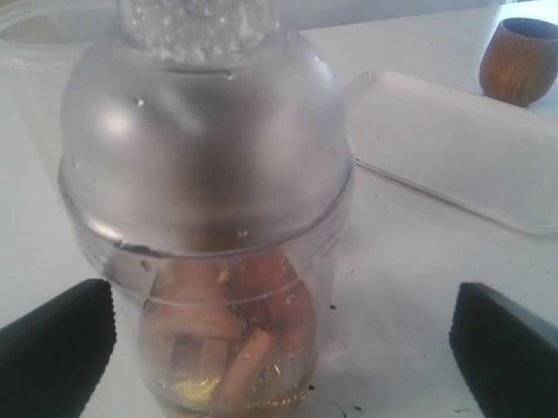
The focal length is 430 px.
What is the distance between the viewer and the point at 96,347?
10.8 cm

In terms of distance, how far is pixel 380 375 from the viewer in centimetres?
22.4

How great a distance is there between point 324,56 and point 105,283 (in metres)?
0.498

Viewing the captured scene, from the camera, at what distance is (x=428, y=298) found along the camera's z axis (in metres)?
0.263

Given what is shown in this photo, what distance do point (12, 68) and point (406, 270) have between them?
256 mm

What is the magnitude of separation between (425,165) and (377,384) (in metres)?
0.212

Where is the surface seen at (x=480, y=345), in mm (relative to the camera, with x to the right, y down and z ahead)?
(50, 38, 106)

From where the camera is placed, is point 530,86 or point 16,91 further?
point 530,86

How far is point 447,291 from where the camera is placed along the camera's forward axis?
268 millimetres

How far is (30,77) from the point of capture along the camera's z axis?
0.749 feet

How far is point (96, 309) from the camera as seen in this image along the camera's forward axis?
0.352 feet

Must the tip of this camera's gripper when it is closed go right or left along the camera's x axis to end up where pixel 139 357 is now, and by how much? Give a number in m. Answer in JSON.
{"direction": "left", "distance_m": 0.076}

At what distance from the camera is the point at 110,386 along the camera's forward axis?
221mm

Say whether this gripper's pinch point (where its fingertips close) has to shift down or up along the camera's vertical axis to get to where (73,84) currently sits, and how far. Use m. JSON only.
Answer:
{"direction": "up", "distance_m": 0.089}

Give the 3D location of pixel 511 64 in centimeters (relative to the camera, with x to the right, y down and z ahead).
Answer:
(23.7, -12.7, 44.0)

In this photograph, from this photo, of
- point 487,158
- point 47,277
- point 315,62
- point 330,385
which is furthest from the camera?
point 315,62

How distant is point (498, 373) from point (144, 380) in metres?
0.183

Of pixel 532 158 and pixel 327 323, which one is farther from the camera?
pixel 532 158

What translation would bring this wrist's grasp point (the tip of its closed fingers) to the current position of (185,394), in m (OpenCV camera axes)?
(-0.045, 0.064, 0.083)

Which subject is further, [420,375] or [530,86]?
[530,86]

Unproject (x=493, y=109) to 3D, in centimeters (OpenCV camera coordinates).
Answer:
(22.0, -8.2, 44.3)

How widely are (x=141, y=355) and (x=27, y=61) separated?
0.166 m

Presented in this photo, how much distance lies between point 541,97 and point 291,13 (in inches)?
13.78

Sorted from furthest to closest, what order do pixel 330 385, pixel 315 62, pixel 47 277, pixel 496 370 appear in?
1. pixel 315 62
2. pixel 47 277
3. pixel 330 385
4. pixel 496 370

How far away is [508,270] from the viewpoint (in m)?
0.283

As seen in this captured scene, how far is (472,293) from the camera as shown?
0.109 metres

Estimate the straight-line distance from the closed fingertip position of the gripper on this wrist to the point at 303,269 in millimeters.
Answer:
161
